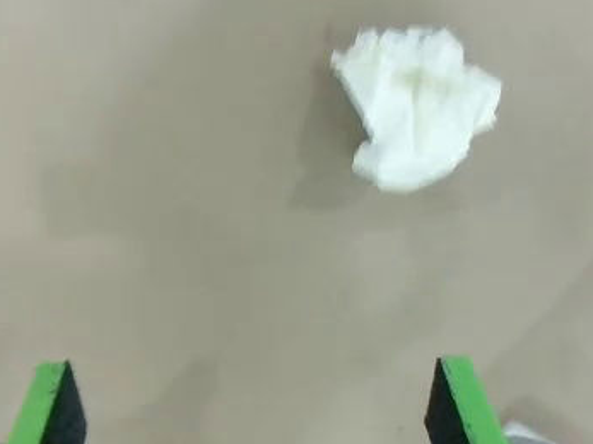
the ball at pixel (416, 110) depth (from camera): 7in.
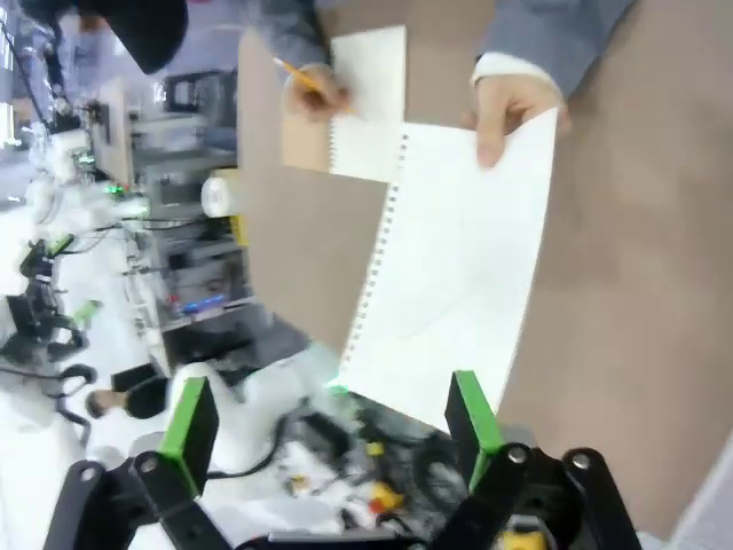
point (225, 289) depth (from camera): 125in.
